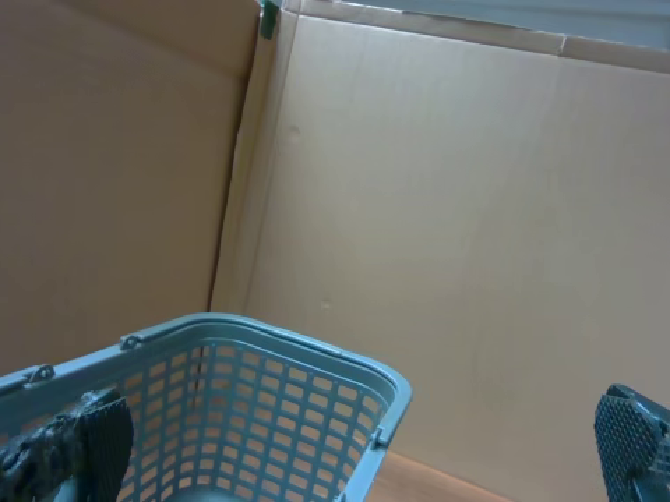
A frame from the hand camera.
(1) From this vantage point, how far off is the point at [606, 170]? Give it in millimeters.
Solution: About 691 mm.
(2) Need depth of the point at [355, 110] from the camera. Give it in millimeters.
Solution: Roughly 849 mm from the viewpoint.
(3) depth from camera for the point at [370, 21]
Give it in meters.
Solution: The camera is 0.827 m from the point at [370, 21].
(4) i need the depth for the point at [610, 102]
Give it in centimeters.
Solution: Close to 68.3 cm.
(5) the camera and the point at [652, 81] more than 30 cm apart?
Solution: yes
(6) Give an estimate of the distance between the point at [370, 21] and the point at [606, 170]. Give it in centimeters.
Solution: It's about 49.0 cm.
